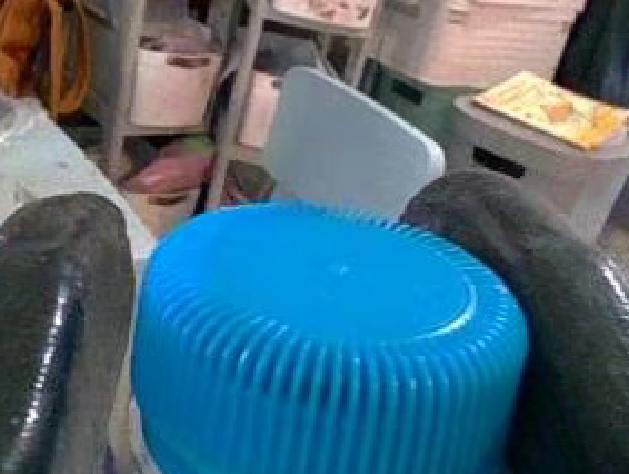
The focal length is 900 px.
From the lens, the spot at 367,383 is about 6.7 cm away.
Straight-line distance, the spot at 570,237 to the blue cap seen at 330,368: 3.0 cm.
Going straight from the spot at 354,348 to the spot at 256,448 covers 1.0 cm.
